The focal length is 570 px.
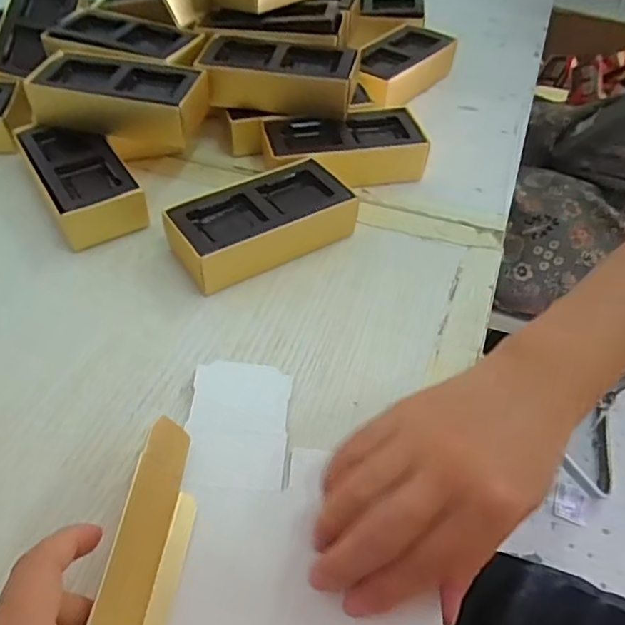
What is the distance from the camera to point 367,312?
0.34 m

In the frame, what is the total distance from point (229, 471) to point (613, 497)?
3.290 feet

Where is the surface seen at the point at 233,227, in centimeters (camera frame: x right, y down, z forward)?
(-5.0, -5.4, 35.9)

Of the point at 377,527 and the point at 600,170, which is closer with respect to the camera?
the point at 377,527

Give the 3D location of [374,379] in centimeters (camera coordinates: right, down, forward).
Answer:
(3.4, 3.7, 31.3)

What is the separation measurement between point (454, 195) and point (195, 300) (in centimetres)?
20.6

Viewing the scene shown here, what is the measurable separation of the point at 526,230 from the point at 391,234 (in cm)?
37.0

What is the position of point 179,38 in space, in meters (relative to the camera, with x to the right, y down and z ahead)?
(-0.106, -0.216, 0.457)

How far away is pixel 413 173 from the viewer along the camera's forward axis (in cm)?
42.8

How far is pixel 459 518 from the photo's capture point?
21.1 cm

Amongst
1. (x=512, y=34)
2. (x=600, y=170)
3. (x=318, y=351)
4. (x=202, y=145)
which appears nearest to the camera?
(x=318, y=351)

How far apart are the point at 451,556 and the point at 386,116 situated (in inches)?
13.07

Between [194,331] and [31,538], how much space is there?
0.449ft

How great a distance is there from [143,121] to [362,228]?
0.546 ft

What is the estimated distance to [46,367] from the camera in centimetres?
31.1

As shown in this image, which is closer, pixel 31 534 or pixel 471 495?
pixel 471 495

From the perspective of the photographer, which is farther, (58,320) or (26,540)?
(58,320)

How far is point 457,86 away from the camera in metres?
0.53

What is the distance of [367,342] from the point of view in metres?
0.33

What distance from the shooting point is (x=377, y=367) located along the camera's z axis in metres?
0.32

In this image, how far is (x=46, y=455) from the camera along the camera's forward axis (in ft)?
0.89

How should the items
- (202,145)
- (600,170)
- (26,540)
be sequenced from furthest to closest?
(600,170) > (202,145) > (26,540)

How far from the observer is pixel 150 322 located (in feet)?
1.09
